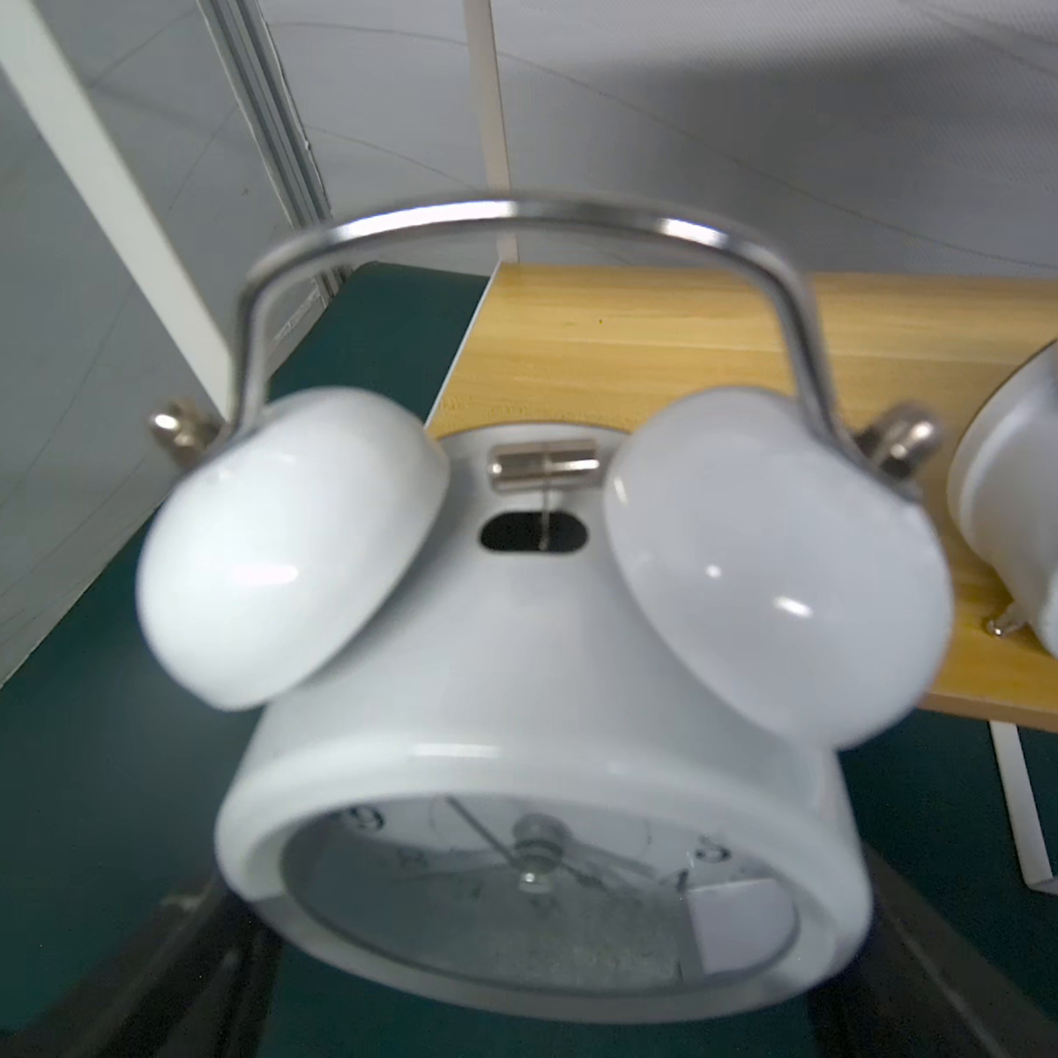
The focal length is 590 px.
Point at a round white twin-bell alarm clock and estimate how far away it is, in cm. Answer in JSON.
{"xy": [562, 718], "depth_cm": 5.8}
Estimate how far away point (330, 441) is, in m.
0.068
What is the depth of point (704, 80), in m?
0.428
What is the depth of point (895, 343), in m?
0.256
